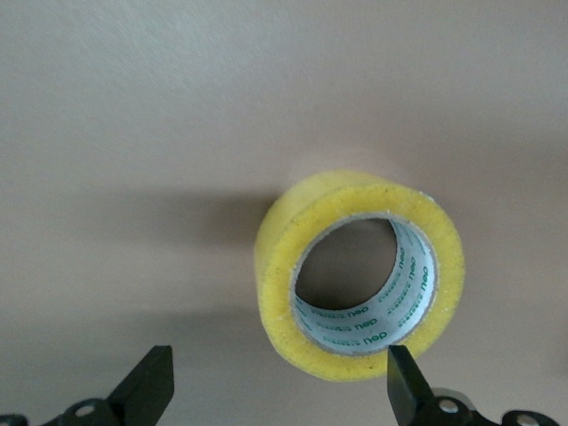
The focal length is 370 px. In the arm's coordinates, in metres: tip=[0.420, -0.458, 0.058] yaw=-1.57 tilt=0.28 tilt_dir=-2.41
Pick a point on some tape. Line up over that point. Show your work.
Tape: pixel (337, 345)
Where the gripper would land: (278, 341)
Gap right in the picture ≈ 0.031 m
Gap up in the picture ≈ -0.012 m
Picture right, in the arm's axes = (cos(yaw), sin(yaw)) = (cos(-1.57), sin(-1.57)) = (0.001, -1.000)
Picture up, in the arm's axes = (-sin(yaw), cos(yaw)) = (1.000, 0.001)
Move = gap right * picture right + gap up * picture up = 0.031 * (0.001, -1.000) + (-0.012) * (1.000, 0.001) = (-0.012, -0.031) m
Goal = tip + move = (0.420, -0.458) + (-0.012, -0.031) = (0.408, -0.489) m
Distance to move = sqrt((-0.012)^2 + (-0.031)^2) = 0.033 m
Lined up already (within 0.02 m)? 0.033 >= 0.02, so no
